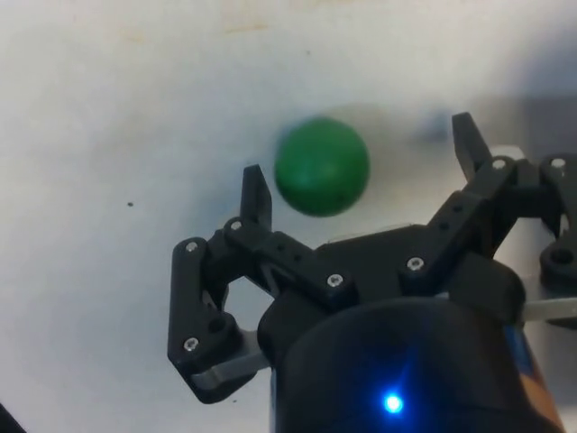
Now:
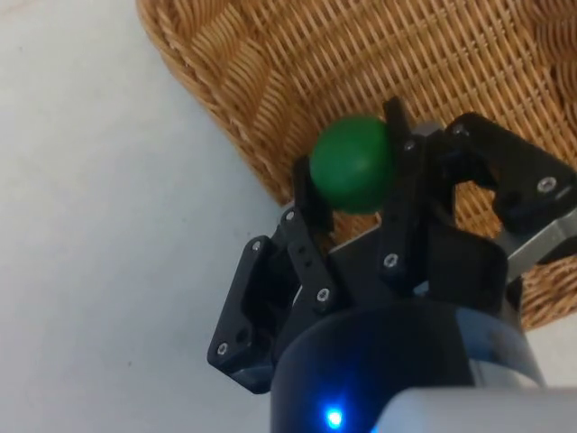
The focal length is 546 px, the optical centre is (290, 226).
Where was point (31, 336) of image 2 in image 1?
[130, 358]
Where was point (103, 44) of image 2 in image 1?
[420, 72]
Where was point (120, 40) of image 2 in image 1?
[445, 72]
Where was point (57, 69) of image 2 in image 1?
[342, 87]
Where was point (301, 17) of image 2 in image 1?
out of view
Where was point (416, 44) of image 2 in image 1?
out of view
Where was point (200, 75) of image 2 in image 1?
out of view
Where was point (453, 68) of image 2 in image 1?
out of view
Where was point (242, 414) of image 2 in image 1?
out of view
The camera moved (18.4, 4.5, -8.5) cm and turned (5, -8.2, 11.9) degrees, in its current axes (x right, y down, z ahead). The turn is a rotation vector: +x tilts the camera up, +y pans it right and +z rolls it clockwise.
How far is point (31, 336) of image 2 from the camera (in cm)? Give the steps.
In image 1: (130, 358)
Lens distortion: small
With the camera's turn undone = (130, 358) rotated by (-5, 8.2, -11.9) degrees = (243, 427)
Disparity in x = 243 - 31 = 212 px
Pixels from centre = 243 - 290 = -47 px
Depth = (focal length * move right - pixels from centre * move ahead) / disparity = (546 * 18.4 - (-47) * (-8.5)) / 212 = (10046.4 - 399.5) / 212 = 9646.9 / 212 = 45.5 cm
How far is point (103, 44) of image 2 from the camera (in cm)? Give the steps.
In image 1: (420, 72)
Lens distortion: small
With the camera's turn undone = (420, 72) rotated by (-5, 8.2, -11.9) degrees = (470, 85)
Disparity in x = 470 - 103 = 367 px
Pixels from centre = 470 - 290 = 180 px
Depth = (focal length * move right - pixels from centre * move ahead) / disparity = (546 * 18.4 - 180 * (-8.5)) / 367 = (10046.4 - (-1530)) / 367 = 11576.4 / 367 = 31.5 cm
